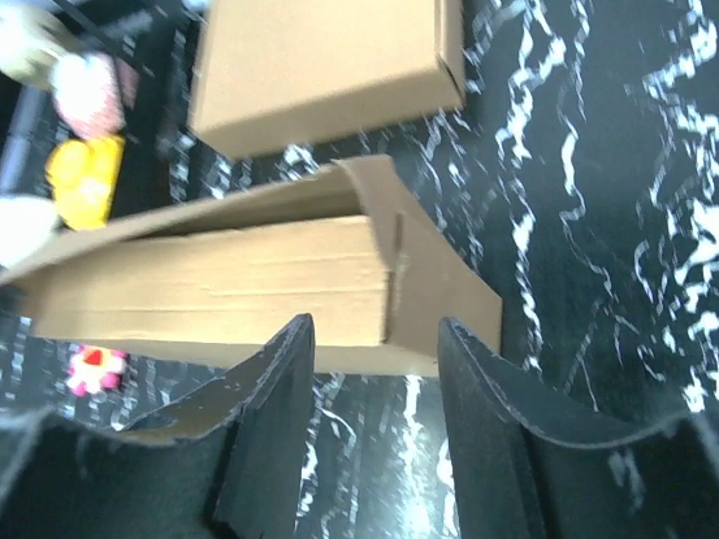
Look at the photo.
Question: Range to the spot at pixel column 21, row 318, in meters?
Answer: 0.655m.

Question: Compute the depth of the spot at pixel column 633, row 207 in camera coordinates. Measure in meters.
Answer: Looks like 0.355m.

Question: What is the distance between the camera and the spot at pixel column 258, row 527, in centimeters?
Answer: Roughly 7.8cm.

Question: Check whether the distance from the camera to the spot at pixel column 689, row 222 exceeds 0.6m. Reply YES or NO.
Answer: NO

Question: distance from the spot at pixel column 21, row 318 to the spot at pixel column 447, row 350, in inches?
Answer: 27.3in

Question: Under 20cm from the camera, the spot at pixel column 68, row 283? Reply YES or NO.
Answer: NO

